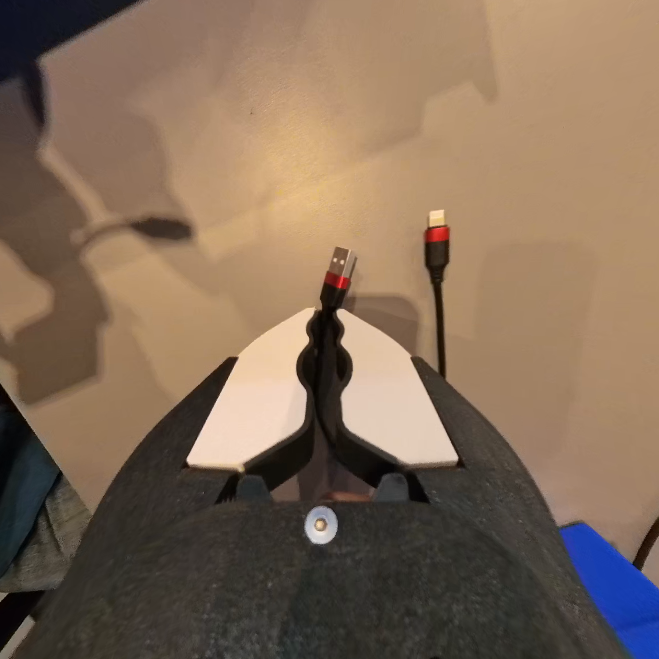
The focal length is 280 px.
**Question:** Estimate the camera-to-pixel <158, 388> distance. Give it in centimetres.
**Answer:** 16.1 centimetres.

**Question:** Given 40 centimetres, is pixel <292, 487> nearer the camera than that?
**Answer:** Yep.

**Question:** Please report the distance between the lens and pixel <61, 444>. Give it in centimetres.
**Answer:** 17.1 centimetres.

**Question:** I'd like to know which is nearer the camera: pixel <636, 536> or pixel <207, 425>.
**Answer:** Pixel <207, 425>.

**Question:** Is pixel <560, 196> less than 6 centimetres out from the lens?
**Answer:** Nope.

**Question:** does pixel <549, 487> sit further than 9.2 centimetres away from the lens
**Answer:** Yep.

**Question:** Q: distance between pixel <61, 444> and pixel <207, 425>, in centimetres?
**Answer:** 17.3 centimetres.

